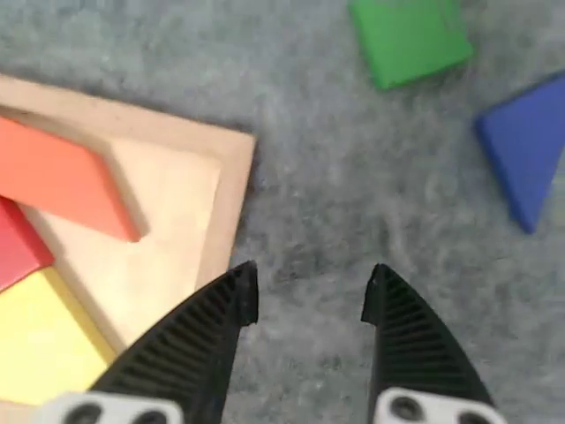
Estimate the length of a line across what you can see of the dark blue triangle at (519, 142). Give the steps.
Real size ~ 5.0 cm
Endpoints: (519, 94), (519, 225)
Size in the image = 225 - 94 = 131 px
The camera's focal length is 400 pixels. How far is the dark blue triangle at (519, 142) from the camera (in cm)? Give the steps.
Distance from the camera = focal length * real size / size in the image = 400 * 5.0 / 131 = 15.3 cm
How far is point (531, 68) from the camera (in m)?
0.156
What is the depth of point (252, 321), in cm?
12.0
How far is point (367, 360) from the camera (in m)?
0.158
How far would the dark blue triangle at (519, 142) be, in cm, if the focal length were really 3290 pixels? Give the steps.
Distance from the camera = focal length * real size / size in the image = 3290 * 5.0 / 131 = 125.6 cm
